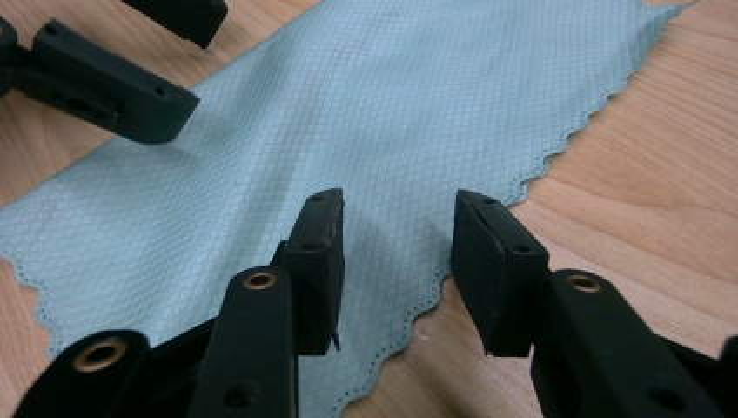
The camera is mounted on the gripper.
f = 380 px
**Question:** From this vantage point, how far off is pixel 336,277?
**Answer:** 7.9 centimeters

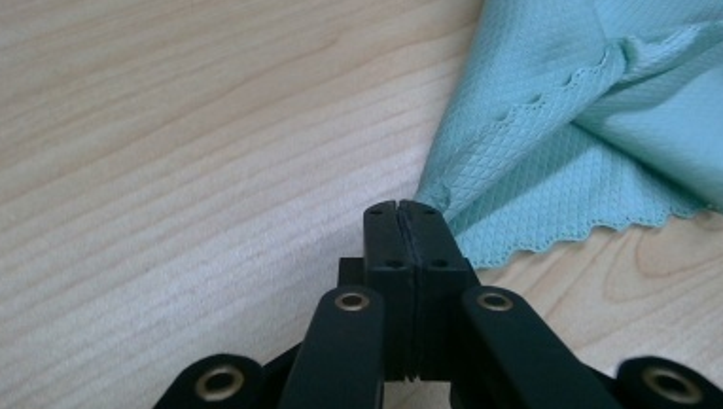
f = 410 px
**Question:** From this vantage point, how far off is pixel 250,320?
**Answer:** 10.8 centimeters

